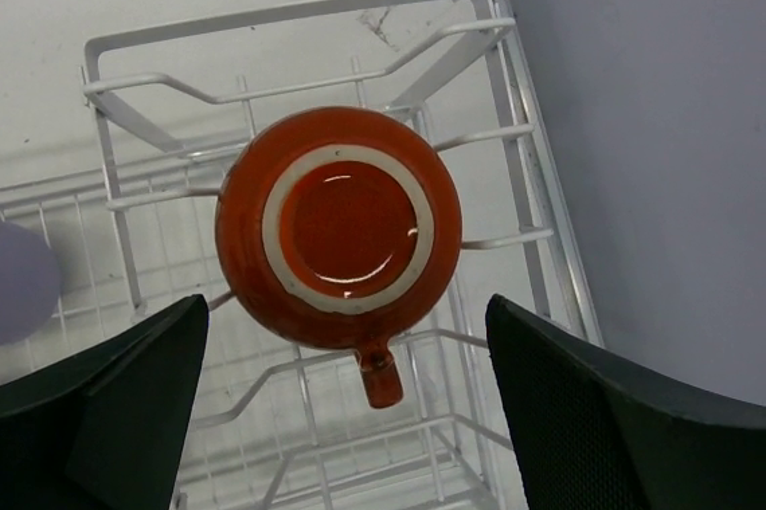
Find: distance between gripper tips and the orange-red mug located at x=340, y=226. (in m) about 0.019 meters
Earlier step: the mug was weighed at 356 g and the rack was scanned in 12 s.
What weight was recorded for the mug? The mug's recorded weight was 356 g.
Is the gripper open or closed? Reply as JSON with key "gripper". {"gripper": "open"}
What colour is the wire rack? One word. White
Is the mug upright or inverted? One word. Inverted
